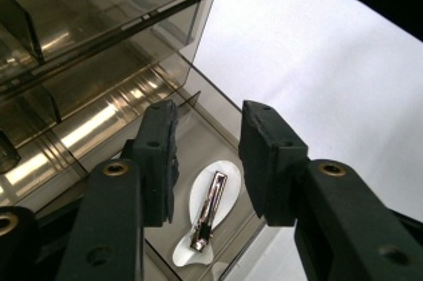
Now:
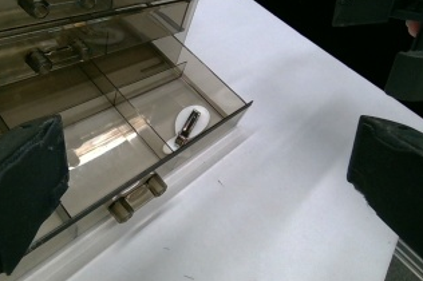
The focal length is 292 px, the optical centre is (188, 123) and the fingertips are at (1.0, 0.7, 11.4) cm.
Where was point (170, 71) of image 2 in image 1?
[179, 100]
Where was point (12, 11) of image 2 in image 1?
out of view
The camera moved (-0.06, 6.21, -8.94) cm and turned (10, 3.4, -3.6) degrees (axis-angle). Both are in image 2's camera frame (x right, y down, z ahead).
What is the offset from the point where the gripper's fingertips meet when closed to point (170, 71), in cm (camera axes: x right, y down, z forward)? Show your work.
Match in image 1: (179, 100)
Lens distortion: small
Without the rotation = (179, 100) rotated by (-10, -3.4, 3.6) degrees = (161, 150)
Disparity in y = 150 - 71 = 79 px
Pixels from centre = 150 - 123 = 27 px
Depth = (focal length × move down - pixels from centre × move ahead) / disparity = (292 × 6.21 - 27 × (-8.94)) / 79 = (1813.32 - (-241.38)) / 79 = 2054.7 / 79 = 26.0 cm
Right of the camera = (x - centre x) × depth / focal length = (170 - 188) × 26.0 / 292 = -1.6 cm
Down from the camera = (y - centre y) × depth / focal length = (71 - 123) × 26.0 / 292 = -4.6 cm
From the fingertips = (right, down, depth) - fingertips = (-1.6, -4.6, 26.0) - (1.0, 0.7, 11.4) = (-2.6, -5.3, 14.6) cm
Between the fingers? no
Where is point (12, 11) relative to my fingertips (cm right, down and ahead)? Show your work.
Match in image 1: out of view, so can't triangulate
Depth by eye ≈ 13.0 cm
Right of the camera = (x - centre x) × depth / focal length = (12 - 188) × 13.0 / 292 = -7.8 cm
Down from the camera = (y - centre y) × depth / focal length = (11 - 123) × 13.0 / 292 = -5.0 cm
From the fingertips = (right, down, depth) - fingertips = (-7.8, -5.0, 13.0) - (1.0, 0.7, 11.4) = (-8.8, -5.7, 1.6) cm
Between the fingers? no
